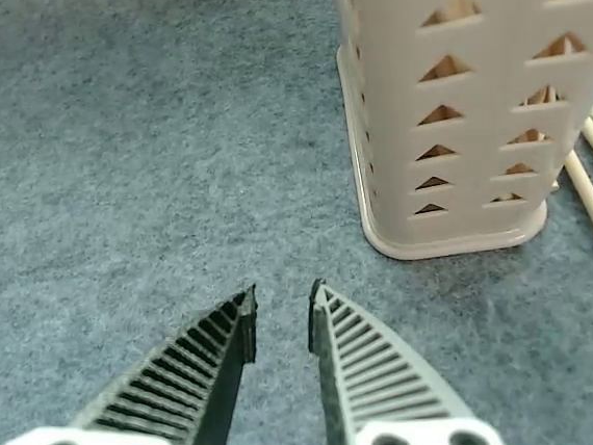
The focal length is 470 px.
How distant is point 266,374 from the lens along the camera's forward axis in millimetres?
178

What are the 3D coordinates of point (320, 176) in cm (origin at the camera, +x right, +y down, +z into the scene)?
(1.2, -2.2, 22.3)

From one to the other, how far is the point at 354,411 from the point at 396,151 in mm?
83

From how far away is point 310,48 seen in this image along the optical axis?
27.2cm

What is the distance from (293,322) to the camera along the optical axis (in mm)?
187

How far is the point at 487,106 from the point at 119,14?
29.3 cm

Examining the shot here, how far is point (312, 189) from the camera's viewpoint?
0.219 meters

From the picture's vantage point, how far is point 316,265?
198 mm

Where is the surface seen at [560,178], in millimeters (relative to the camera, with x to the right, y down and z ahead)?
(109, -18, 199)

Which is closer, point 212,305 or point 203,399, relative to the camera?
point 203,399

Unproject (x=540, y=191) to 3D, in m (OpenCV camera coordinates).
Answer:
(0.084, -0.011, 0.165)

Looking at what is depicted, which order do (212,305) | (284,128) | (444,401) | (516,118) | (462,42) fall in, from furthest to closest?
1. (284,128)
2. (212,305)
3. (516,118)
4. (462,42)
5. (444,401)

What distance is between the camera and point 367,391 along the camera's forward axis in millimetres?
90

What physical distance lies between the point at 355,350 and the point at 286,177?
13.5 centimetres

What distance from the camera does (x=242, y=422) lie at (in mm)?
170

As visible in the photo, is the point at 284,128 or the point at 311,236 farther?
the point at 284,128

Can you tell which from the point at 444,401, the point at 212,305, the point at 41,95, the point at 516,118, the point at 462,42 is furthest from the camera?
the point at 41,95

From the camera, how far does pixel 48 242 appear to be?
0.765ft

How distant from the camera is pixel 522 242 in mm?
187

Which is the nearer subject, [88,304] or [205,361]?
[205,361]

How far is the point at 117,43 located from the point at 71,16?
6.3cm

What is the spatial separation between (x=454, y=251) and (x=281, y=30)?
176 millimetres
